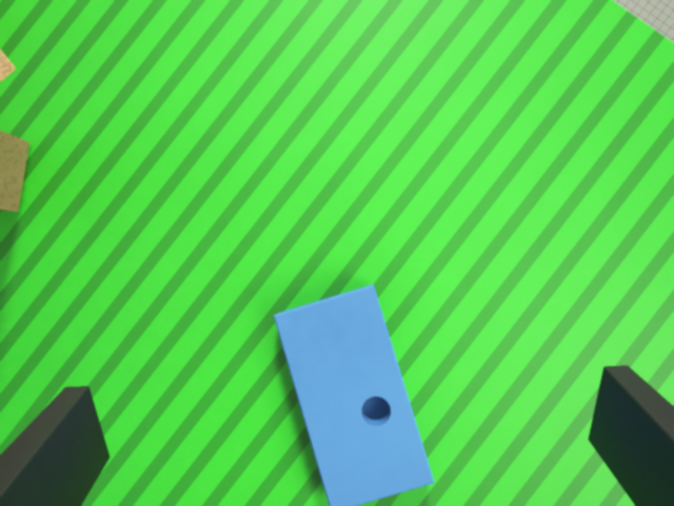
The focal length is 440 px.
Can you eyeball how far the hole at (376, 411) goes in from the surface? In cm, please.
0.6
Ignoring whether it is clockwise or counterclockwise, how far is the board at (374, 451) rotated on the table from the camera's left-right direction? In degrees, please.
73
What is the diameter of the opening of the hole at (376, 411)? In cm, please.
0.9
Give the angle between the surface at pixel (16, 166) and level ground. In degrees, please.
90
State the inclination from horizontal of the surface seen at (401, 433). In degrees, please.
0
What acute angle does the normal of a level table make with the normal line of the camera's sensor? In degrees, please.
4
